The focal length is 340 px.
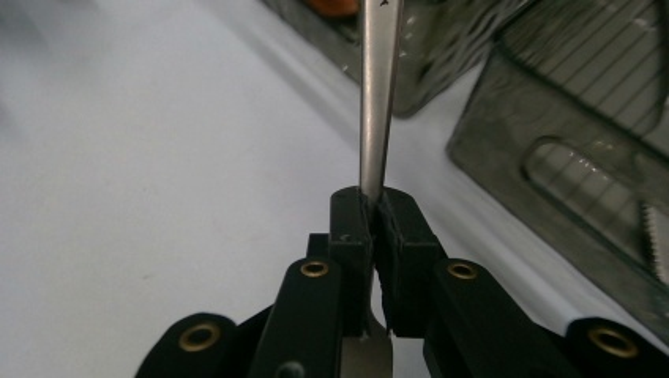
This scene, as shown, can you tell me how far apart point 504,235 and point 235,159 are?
144mm

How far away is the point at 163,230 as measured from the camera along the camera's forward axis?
17.7cm

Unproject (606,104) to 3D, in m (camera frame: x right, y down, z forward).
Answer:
(0.150, -0.047, 0.187)

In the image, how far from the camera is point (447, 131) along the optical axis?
18.8cm

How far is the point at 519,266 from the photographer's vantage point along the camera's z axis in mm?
160

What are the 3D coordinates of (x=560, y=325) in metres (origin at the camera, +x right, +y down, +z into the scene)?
(0.100, 0.060, 0.150)

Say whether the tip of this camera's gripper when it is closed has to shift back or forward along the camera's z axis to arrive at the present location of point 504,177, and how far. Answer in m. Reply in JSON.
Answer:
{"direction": "forward", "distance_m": 0.042}

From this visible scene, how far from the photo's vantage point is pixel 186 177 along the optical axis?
0.188 m

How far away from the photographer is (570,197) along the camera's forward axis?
0.169 m

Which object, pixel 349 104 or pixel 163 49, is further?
pixel 163 49

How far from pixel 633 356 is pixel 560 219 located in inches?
4.13

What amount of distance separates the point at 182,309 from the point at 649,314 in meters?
0.201

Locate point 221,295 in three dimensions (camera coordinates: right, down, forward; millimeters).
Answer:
(-54, 51, 163)

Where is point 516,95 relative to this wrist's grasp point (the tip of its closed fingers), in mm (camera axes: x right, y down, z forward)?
(54, -39, 6)

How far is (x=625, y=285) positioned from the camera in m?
0.139

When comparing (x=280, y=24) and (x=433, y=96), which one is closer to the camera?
(x=433, y=96)

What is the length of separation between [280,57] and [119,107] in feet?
0.343

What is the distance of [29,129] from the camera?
0.688 ft

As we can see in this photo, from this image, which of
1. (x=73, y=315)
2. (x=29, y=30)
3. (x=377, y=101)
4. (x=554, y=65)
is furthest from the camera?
(x=29, y=30)

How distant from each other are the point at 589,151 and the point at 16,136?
11.60 inches

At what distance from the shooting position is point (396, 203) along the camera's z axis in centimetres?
8.7

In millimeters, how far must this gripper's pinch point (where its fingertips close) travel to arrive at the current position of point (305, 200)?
70

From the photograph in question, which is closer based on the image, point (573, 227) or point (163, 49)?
point (573, 227)

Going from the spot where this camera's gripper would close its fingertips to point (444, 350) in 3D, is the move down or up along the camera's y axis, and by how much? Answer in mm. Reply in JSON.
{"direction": "down", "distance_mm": 25}

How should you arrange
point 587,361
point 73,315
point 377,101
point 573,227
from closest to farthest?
point 587,361 → point 377,101 → point 573,227 → point 73,315

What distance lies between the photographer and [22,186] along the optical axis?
194 mm

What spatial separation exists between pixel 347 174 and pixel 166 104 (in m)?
0.121
